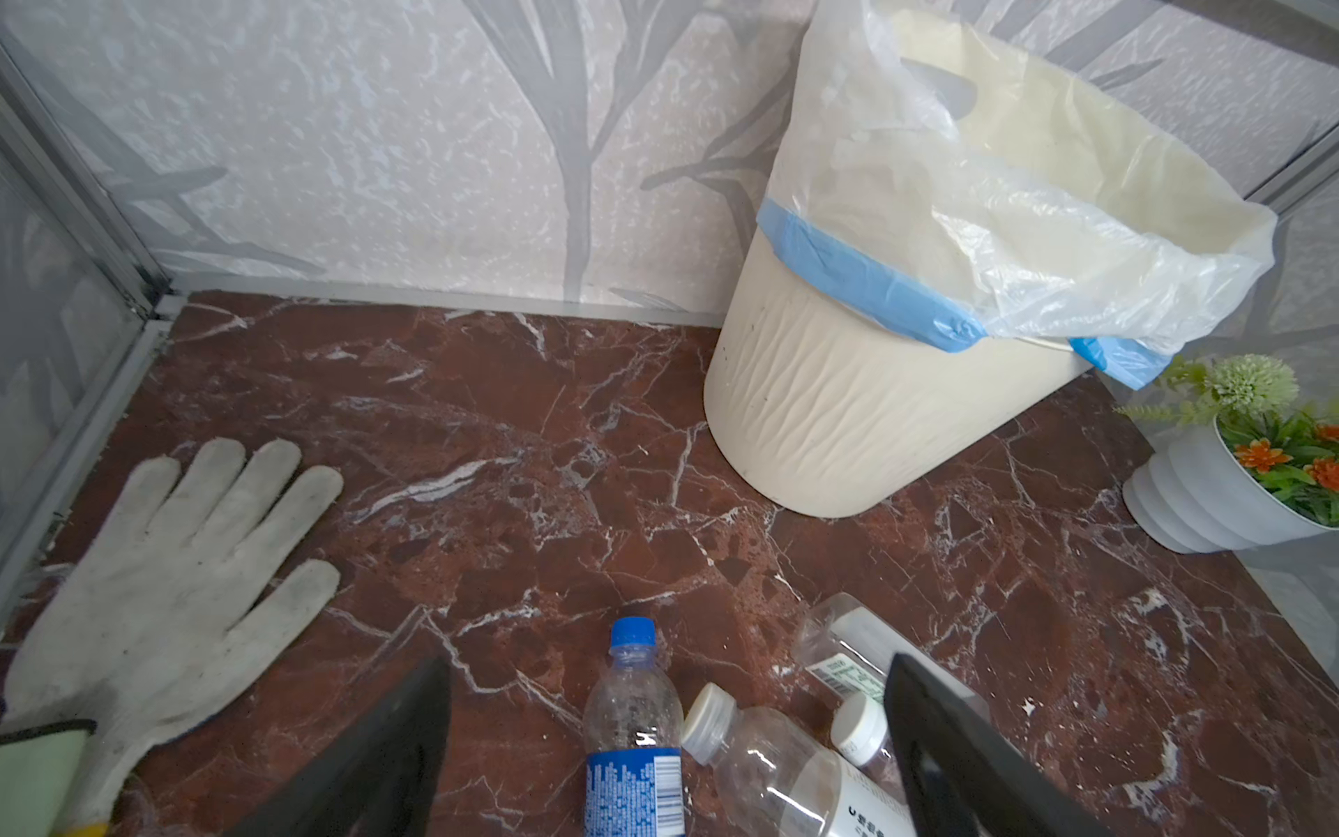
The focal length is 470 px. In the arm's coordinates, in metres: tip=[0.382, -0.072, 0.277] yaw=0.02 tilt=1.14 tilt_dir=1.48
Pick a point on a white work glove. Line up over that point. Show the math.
White work glove: pixel (150, 643)
Going straight down, the gripper lands at: (566, 772)
Gap right in the image ≈ -0.249 m
Gap up in the image ≈ 0.058 m
Image right, in the arm's axes = (cos(yaw), sin(yaw)) = (cos(0.02), sin(0.02)) = (1.000, 0.020)
Image up, in the arm's axes = (-sin(yaw), cos(yaw)) = (-0.020, 1.000)
Move = gap right * image right + gap up * image up = -0.249 * (1.000, 0.020) + 0.058 * (-0.020, 1.000) = (-0.250, 0.053) m
New position = tip + move = (0.382, -0.072) + (-0.250, 0.053) = (0.132, -0.019) m
Length of the move = sqrt((-0.250)^2 + 0.053^2) = 0.256 m
Lined up already (within 0.02 m)? 0.256 >= 0.02, so no
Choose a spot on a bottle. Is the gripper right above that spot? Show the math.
Bottle: pixel (634, 713)
Going straight down, the gripper lands at: (566, 772)
Gap right in the image ≈ 0.032 m
Gap up in the image ≈ 0.023 m
Image right, in the arm's axes = (cos(yaw), sin(yaw)) = (cos(0.02), sin(0.02)) = (1.000, 0.020)
Image up, in the arm's axes = (-sin(yaw), cos(yaw)) = (-0.020, 1.000)
Move = gap right * image right + gap up * image up = 0.032 * (1.000, 0.020) + 0.023 * (-0.020, 1.000) = (0.032, 0.024) m
New position = tip + move = (0.382, -0.072) + (0.032, 0.024) = (0.414, -0.048) m
Length of the move = sqrt(0.032^2 + 0.024^2) = 0.040 m
Lined up (within 0.02 m)? 0.040 >= 0.02, so no
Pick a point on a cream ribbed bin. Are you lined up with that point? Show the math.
Cream ribbed bin: pixel (839, 405)
Going straight down, the gripper lands at: (566, 772)
Gap right in the image ≈ 0.152 m
Gap up in the image ≈ 0.184 m
Image right, in the arm's axes = (cos(yaw), sin(yaw)) = (cos(0.02), sin(0.02)) = (1.000, 0.020)
Image up, in the arm's axes = (-sin(yaw), cos(yaw)) = (-0.020, 1.000)
Move = gap right * image right + gap up * image up = 0.152 * (1.000, 0.020) + 0.184 * (-0.020, 1.000) = (0.148, 0.187) m
New position = tip + move = (0.382, -0.072) + (0.148, 0.187) = (0.530, 0.115) m
Length of the move = sqrt(0.148^2 + 0.187^2) = 0.238 m
Lined up (within 0.02 m)? 0.238 >= 0.02, so no
